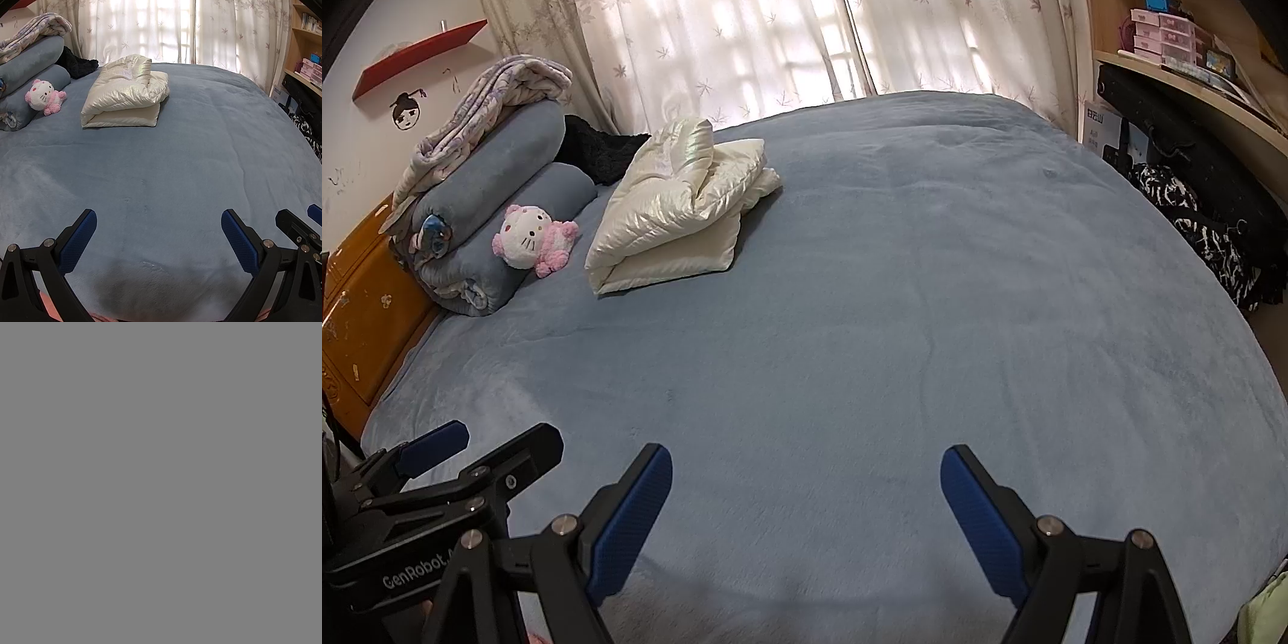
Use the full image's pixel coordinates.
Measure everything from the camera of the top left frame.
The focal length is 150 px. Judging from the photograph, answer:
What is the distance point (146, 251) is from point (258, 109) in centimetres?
82.7

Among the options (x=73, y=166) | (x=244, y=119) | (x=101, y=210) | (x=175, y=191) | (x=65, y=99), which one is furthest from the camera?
(x=65, y=99)

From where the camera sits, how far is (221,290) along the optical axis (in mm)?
182

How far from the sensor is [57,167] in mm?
379

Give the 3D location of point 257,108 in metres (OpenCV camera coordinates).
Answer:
(0.530, -0.293, 0.679)

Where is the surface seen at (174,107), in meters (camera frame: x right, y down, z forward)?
(0.055, -0.222, 0.608)

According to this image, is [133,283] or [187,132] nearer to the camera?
[133,283]

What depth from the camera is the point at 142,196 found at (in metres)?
0.328

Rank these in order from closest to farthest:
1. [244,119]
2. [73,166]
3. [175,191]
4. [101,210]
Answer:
[101,210] < [175,191] < [73,166] < [244,119]

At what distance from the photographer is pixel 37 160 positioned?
398 millimetres

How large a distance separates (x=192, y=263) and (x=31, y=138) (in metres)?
0.724

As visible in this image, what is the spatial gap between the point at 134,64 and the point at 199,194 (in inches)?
20.16

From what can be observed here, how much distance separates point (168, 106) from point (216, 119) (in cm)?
20.5

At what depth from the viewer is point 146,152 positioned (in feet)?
1.402

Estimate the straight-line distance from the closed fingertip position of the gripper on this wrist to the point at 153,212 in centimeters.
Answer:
18.5

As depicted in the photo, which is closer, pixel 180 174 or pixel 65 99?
pixel 180 174

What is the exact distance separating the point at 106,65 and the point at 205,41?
3.452ft

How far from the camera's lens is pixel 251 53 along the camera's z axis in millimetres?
995

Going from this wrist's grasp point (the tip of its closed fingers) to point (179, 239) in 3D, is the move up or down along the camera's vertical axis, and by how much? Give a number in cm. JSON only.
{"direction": "down", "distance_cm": 10.7}

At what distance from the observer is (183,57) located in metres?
1.191

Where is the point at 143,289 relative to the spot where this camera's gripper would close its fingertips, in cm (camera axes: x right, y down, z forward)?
(-2.5, 17.5, 5.9)

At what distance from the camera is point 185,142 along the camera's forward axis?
459 millimetres

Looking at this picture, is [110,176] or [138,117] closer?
[110,176]

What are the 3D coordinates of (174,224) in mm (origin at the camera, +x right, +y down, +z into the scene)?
(26, 126, 283)

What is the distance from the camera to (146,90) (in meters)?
0.462

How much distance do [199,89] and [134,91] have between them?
0.475 metres

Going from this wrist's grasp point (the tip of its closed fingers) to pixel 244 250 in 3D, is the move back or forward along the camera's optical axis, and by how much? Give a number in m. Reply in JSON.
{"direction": "back", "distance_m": 0.060}
